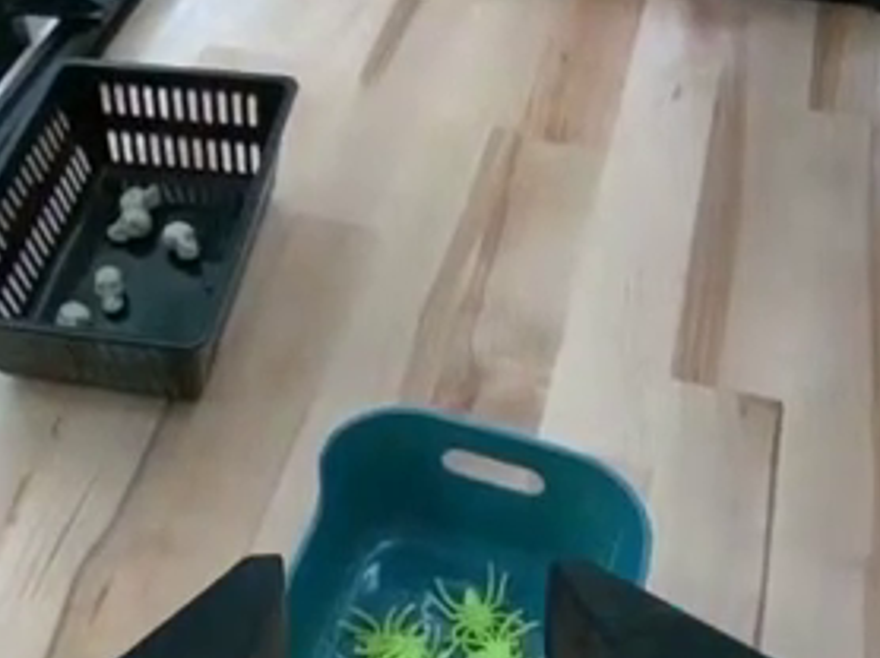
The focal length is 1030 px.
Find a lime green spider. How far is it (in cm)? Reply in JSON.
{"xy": [390, 656], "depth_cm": 33.1}
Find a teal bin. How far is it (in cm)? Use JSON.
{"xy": [454, 498], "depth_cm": 34.6}
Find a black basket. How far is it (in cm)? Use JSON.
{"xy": [159, 128], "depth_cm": 46.7}
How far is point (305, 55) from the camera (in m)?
0.54
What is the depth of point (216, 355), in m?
0.42
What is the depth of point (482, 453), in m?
0.33
